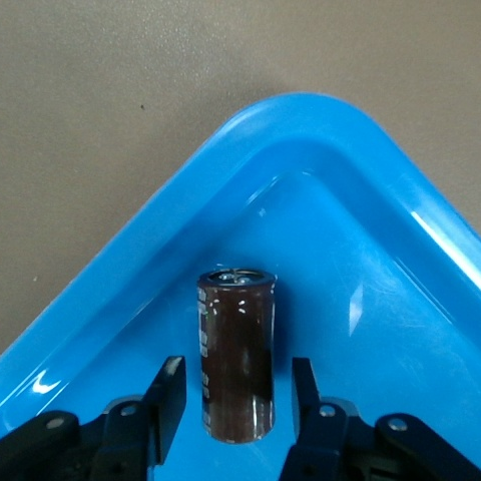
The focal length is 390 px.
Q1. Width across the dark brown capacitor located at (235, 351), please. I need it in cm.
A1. 2.6 centimetres.

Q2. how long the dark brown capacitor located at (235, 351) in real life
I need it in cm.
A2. 6.6 centimetres.

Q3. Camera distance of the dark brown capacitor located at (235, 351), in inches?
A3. 5.5 inches.

